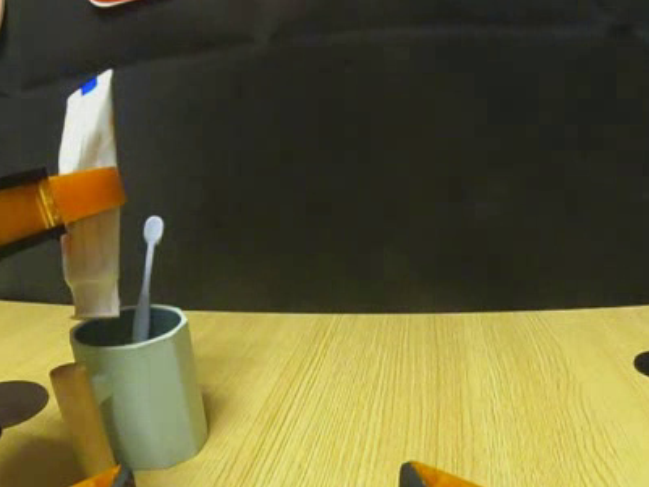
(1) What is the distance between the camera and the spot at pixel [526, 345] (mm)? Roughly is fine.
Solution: Around 434 millimeters.
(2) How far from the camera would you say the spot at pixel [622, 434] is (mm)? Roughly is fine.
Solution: Around 287 millimeters.
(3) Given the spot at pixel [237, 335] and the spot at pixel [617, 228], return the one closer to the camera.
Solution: The spot at pixel [617, 228].
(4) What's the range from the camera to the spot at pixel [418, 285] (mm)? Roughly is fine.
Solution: Around 517 millimeters.
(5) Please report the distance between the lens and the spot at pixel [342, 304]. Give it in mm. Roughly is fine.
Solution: Around 546 millimeters.
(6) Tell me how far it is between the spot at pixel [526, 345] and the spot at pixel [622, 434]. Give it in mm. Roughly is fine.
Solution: Around 154 millimeters.
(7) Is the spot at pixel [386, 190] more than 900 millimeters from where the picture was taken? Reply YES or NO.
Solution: NO.
